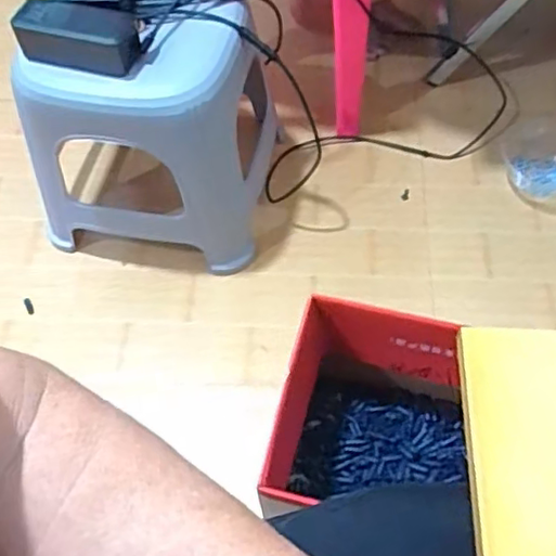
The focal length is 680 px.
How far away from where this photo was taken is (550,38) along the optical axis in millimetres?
1221

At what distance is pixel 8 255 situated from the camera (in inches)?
40.32

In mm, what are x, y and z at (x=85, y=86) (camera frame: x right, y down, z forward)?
(-220, -219, 768)

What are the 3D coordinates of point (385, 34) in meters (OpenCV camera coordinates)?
(0.185, -0.422, 1.146)

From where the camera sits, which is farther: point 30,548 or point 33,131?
point 33,131

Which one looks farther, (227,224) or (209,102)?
(227,224)

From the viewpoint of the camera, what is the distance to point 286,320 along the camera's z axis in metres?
0.923

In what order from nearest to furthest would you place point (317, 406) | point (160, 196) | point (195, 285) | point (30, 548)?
point (30, 548), point (317, 406), point (195, 285), point (160, 196)

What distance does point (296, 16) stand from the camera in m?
1.152

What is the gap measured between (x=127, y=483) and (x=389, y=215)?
2.670ft

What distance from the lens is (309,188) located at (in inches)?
40.38

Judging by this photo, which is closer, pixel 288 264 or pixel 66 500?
pixel 66 500

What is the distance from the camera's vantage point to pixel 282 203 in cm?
100.4

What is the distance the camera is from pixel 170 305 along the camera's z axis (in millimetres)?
955

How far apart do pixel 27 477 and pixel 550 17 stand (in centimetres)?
122.1

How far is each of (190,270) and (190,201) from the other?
6.26 inches

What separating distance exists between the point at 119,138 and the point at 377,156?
1.498 ft

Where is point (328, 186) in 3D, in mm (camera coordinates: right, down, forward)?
(78, -140, 1030)

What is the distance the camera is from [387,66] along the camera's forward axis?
119.0 centimetres

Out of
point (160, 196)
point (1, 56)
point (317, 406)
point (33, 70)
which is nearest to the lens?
point (33, 70)

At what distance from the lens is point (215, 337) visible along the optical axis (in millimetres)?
923

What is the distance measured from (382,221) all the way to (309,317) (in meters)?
0.363

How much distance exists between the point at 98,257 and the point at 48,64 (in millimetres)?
319
